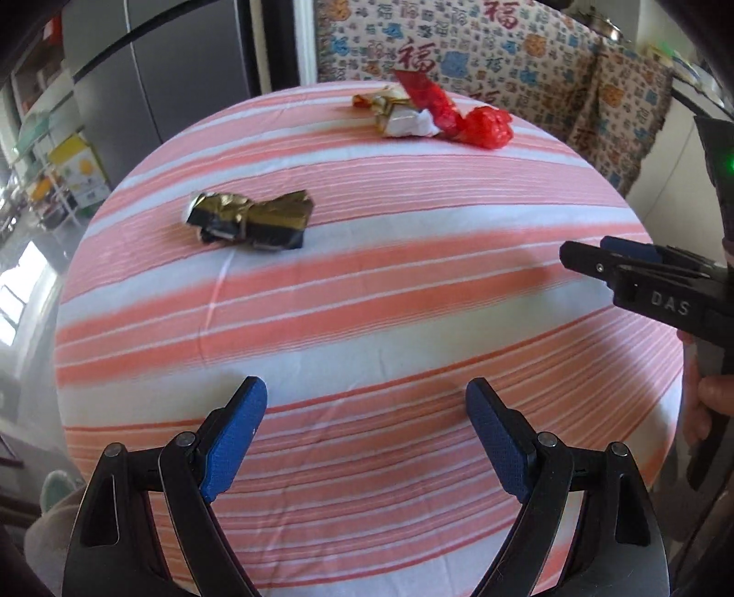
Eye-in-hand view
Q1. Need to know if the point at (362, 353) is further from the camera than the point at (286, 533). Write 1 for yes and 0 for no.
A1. 1

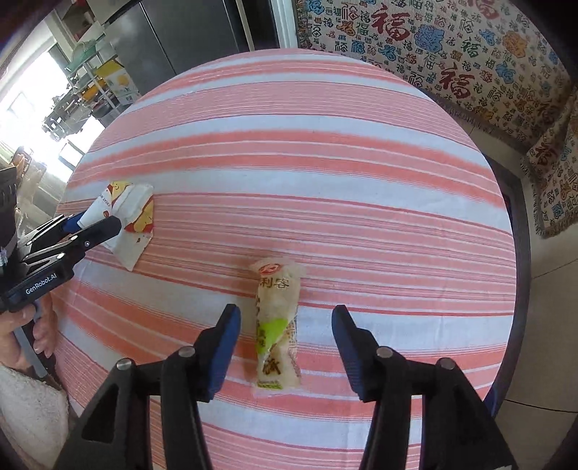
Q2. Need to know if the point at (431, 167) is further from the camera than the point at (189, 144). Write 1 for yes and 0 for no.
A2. 0

